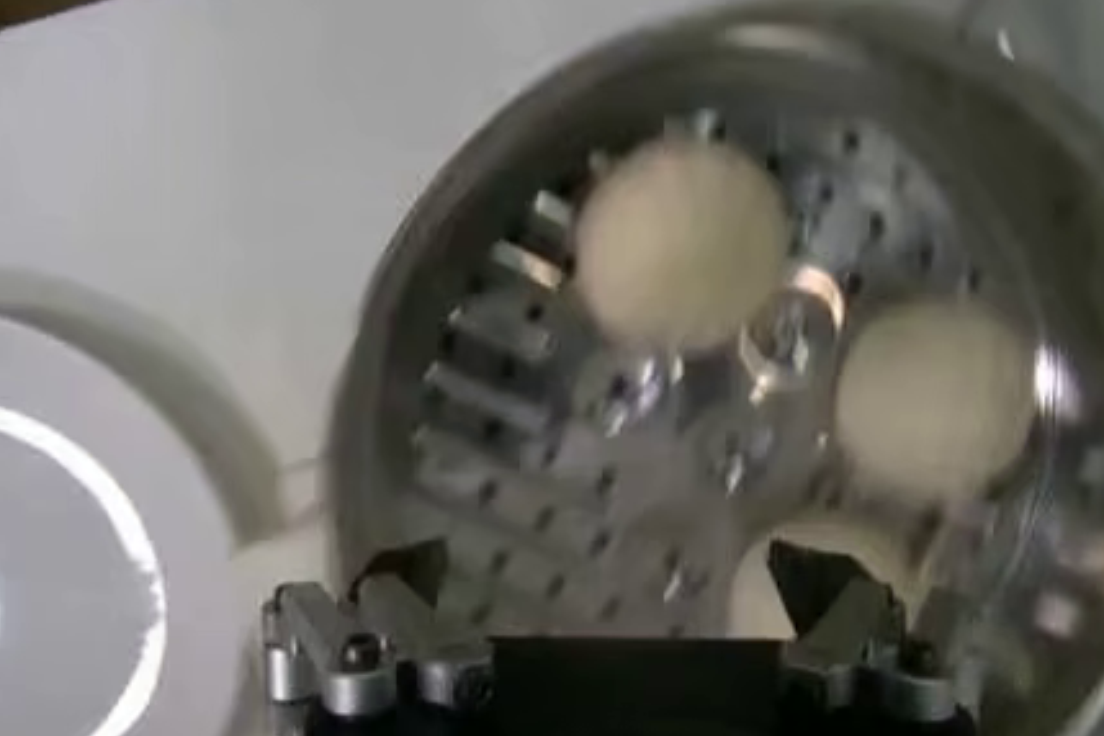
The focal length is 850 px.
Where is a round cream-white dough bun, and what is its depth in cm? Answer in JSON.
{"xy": [683, 225], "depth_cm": 27.4}
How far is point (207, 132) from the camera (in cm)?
42.6
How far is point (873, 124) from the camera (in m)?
0.325
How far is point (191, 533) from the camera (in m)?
0.426
